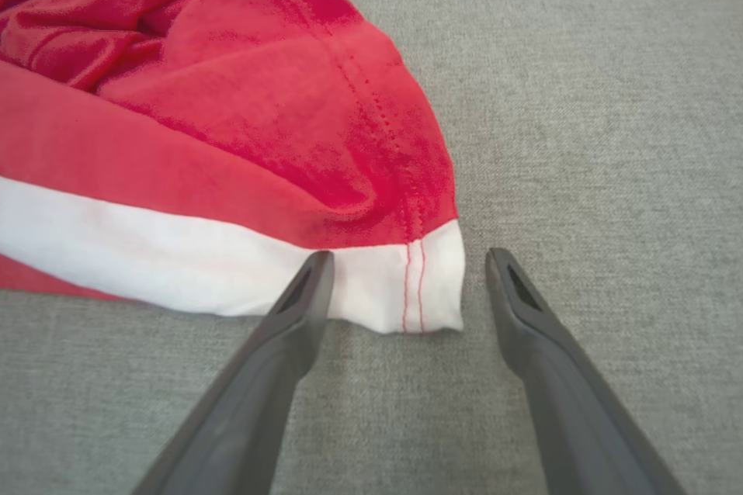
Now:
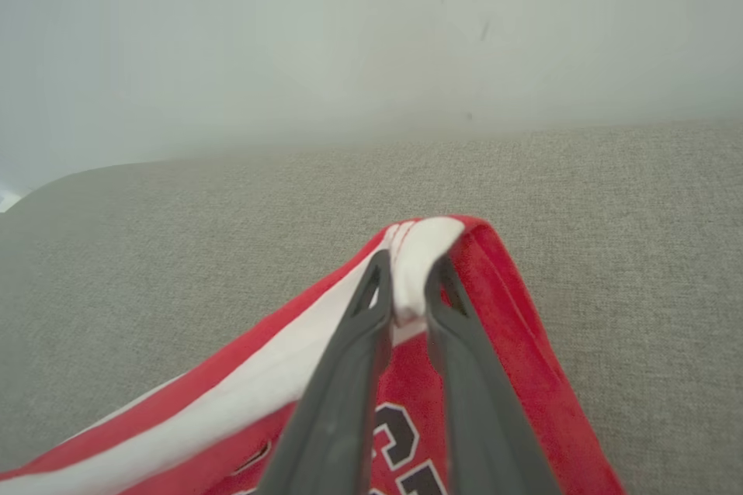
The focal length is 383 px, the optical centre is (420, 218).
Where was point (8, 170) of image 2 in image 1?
out of view
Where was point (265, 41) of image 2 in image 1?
out of view
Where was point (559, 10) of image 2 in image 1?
out of view
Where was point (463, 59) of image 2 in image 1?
out of view
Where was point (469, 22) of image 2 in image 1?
out of view
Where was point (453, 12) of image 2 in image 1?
out of view
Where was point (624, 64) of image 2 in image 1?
out of view
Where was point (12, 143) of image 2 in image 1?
out of view
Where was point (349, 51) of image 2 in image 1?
out of view
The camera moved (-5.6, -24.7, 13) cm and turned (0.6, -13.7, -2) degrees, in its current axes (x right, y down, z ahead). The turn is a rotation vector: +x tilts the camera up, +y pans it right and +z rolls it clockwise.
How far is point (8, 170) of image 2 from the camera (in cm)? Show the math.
Same point in image 1: out of view, so can't triangulate
Depth by eye: about 74.7 cm
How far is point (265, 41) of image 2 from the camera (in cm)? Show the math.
Same point in image 1: out of view, so can't triangulate
Depth by eye: about 38.8 cm
